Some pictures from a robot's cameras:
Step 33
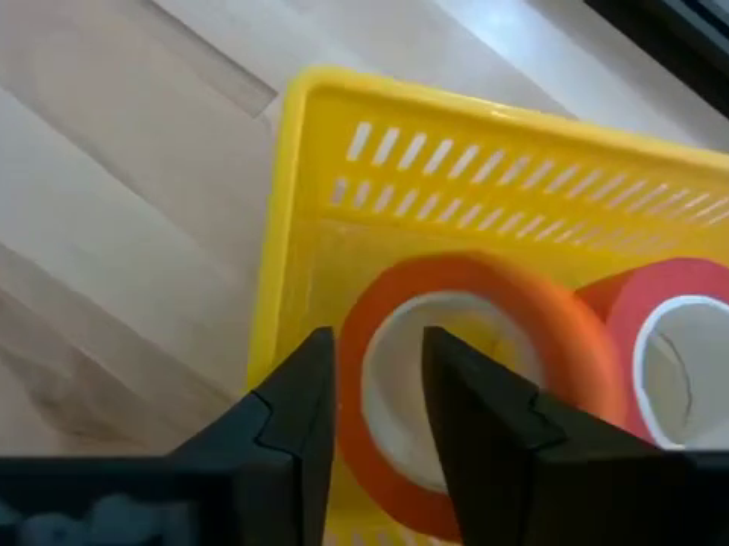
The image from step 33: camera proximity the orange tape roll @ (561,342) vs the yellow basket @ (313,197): the orange tape roll
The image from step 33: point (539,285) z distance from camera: 11.4 cm
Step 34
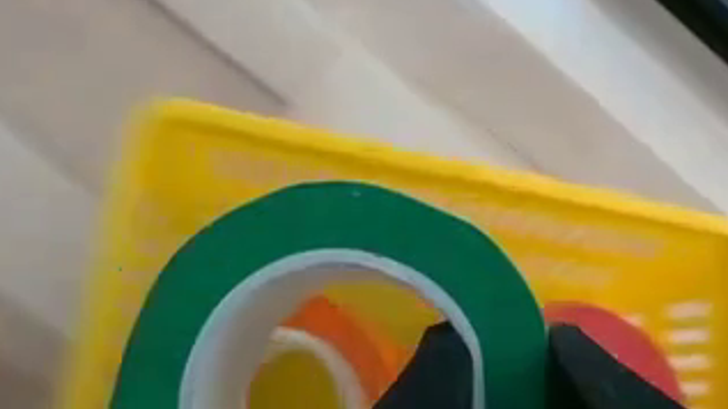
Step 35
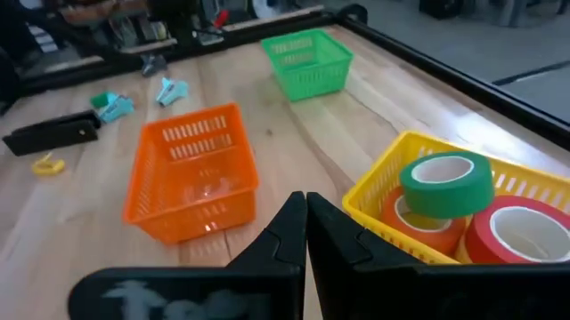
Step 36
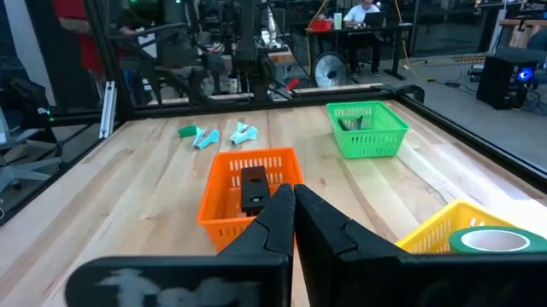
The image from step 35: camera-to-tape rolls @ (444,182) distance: 19.2 cm
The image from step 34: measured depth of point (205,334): 11.1 cm
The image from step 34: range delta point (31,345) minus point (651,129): -6.7 cm
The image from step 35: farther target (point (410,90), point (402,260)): point (410,90)
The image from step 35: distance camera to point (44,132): 40.9 cm
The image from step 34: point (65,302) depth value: 20.8 cm
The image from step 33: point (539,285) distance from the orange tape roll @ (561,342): 1.4 cm
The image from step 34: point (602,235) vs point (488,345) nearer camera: point (488,345)
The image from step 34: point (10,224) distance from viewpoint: 21.0 cm
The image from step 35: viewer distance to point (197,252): 26.3 cm
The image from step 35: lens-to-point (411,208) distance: 20.9 cm
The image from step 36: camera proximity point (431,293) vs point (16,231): point (431,293)
